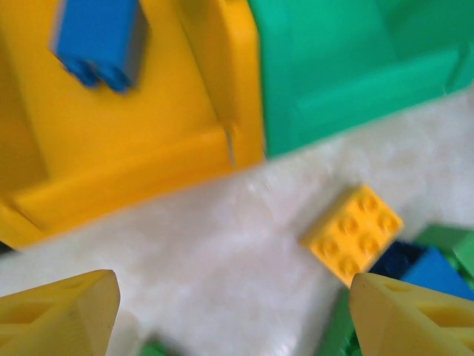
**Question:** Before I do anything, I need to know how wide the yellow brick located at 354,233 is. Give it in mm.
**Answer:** Looks like 47 mm.

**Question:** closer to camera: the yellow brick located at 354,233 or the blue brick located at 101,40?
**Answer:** I'd say the blue brick.

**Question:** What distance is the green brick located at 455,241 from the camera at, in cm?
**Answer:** It's about 15.4 cm away.

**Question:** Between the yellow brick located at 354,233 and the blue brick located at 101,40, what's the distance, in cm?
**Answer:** Best guess: 15.8 cm.

